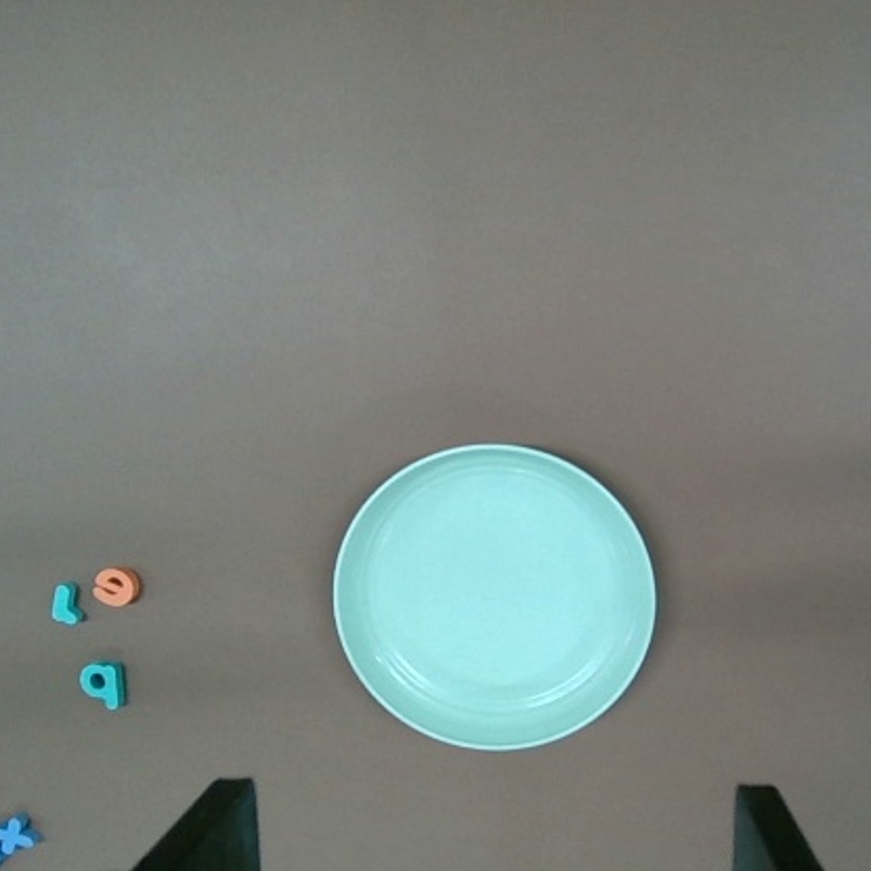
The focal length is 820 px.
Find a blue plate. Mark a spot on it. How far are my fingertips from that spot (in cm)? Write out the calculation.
Where the fingertips would meet: at (503, 802), depth ≈ 16.4 cm
Blue plate: at (494, 582), depth ≈ 52.1 cm
Ahead = object depth − fingertip depth = 52.1 − 16.4 = 35.7 cm
Right of the fingertips ≈ -3.0 cm
Down from the fingertips ≈ -1.2 cm
Distance = √(ahead² + right² + down²) = √(35.7² + (-3.0)² + (-1.2)²) = 35.8 cm
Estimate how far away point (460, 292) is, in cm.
48.3
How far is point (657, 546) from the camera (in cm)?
51.6
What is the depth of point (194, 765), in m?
0.560
